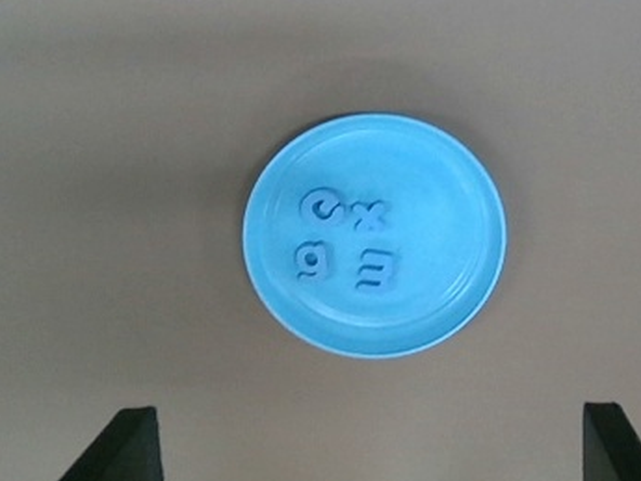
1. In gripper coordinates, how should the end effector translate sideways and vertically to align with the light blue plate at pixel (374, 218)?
left by 2.0 cm; down by 3.4 cm
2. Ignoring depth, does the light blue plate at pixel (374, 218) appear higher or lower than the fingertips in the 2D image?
higher
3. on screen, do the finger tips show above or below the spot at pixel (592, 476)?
above
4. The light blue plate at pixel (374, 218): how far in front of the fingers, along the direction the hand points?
39.2 cm
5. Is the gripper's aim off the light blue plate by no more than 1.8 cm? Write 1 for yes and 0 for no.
0
